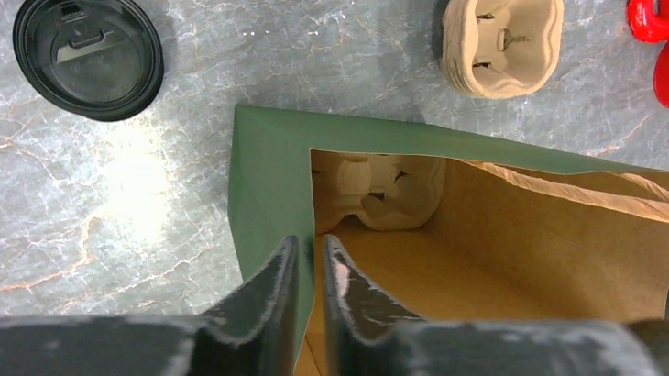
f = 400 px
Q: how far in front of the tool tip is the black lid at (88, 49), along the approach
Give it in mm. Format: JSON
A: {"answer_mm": 182}
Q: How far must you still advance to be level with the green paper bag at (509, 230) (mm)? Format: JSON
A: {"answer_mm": 95}
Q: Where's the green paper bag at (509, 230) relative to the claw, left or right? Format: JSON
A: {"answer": "right"}
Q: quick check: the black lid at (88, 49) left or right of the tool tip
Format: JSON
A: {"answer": "left"}
